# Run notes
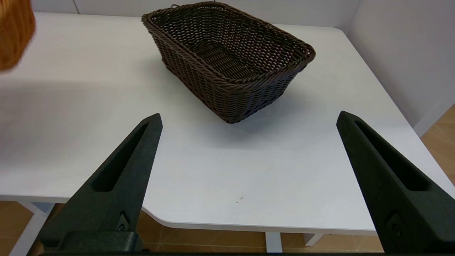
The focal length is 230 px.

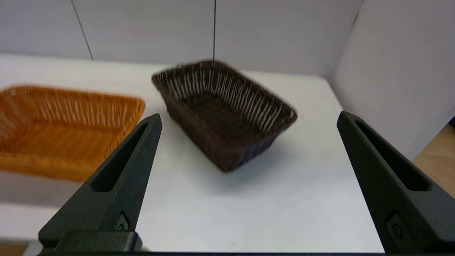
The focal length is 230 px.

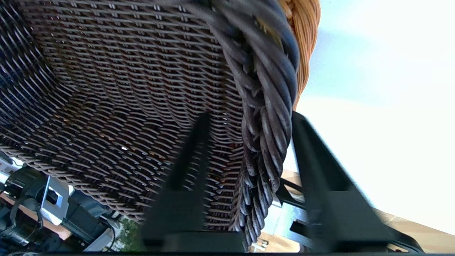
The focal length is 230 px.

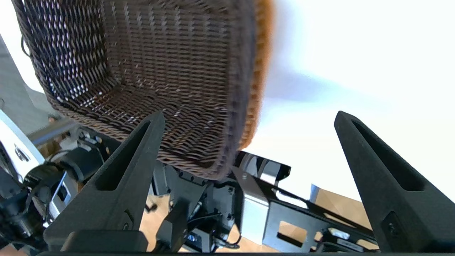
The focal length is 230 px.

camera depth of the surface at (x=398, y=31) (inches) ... 10.9
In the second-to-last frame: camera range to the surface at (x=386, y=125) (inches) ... 10.8
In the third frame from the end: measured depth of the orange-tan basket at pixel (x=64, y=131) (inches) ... 19.0
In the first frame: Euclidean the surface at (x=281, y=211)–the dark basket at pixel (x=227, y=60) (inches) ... 13.6
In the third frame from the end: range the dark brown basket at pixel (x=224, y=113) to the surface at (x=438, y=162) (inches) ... 60.9
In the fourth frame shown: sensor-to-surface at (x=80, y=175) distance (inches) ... 22.8
